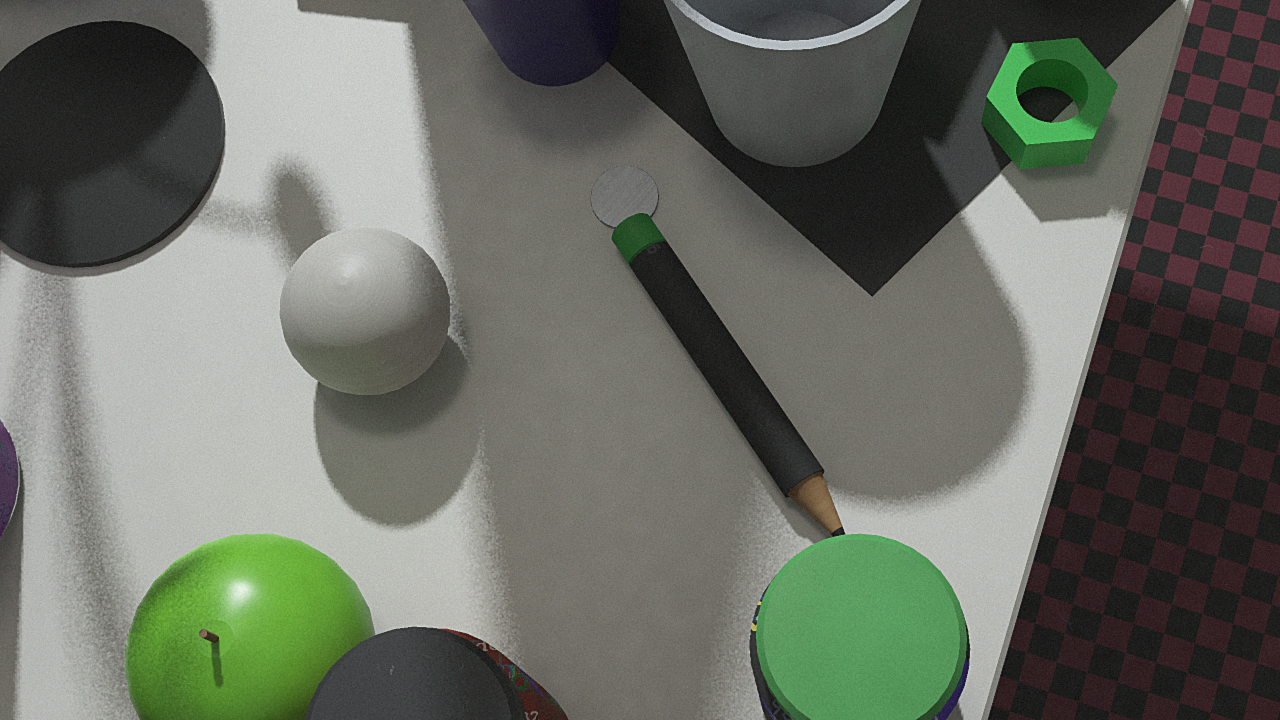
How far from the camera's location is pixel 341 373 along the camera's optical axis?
1.786 feet

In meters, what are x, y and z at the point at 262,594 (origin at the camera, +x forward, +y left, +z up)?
(0.495, 0.112, -0.069)

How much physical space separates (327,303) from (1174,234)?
85.7 centimetres

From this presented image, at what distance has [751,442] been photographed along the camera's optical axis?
0.55 meters

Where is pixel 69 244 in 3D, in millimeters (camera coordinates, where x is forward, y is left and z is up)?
(609, 208, 42)

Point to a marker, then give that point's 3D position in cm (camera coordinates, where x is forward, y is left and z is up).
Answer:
(726, 369), at (55.7, -2.9, -0.3)

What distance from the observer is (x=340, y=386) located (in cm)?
55.2

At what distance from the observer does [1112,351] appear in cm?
120.8

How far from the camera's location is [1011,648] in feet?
3.77

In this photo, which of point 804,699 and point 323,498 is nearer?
point 804,699

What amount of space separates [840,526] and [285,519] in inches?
7.43

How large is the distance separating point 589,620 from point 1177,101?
87.5 cm

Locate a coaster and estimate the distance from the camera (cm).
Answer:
(104, 142), 62.1 cm

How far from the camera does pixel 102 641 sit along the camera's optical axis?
565 mm

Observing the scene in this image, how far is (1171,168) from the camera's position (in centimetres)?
124.8

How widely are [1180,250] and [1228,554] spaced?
0.23 m

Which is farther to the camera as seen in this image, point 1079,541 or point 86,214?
point 1079,541

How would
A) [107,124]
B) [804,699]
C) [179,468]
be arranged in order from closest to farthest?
[804,699] < [179,468] < [107,124]

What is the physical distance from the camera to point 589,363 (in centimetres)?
57.9
